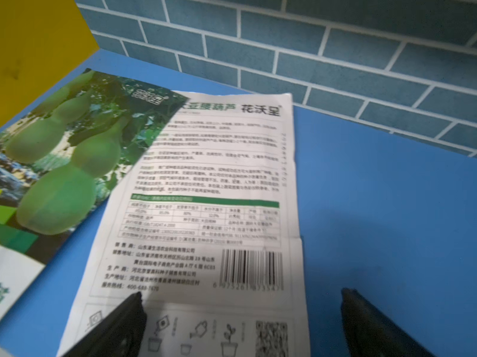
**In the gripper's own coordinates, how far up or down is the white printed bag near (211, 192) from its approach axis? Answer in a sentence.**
It's 28 mm up.

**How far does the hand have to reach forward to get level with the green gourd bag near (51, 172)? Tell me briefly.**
The green gourd bag near (51, 172): 56 mm.

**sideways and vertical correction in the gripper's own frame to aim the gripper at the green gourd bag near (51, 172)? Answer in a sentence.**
Go 121 mm to the left and 37 mm up.

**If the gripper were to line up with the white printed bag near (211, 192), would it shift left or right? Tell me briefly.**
Left, that's it.

